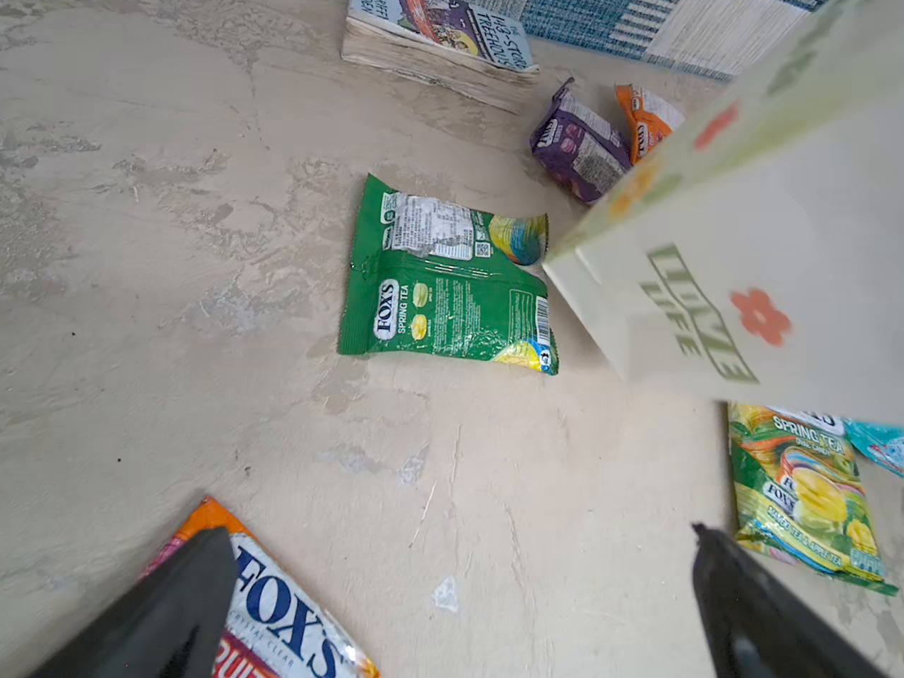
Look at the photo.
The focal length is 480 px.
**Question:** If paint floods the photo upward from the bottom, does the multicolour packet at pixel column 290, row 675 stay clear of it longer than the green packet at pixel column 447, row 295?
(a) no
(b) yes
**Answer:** a

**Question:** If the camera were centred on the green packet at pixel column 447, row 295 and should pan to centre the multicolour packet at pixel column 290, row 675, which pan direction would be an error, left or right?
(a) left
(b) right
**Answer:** b

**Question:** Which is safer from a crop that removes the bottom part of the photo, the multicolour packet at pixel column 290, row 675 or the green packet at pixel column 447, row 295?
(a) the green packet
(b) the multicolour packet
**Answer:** a

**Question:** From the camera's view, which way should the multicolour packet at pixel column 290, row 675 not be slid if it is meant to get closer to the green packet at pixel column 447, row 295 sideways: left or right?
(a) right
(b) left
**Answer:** b

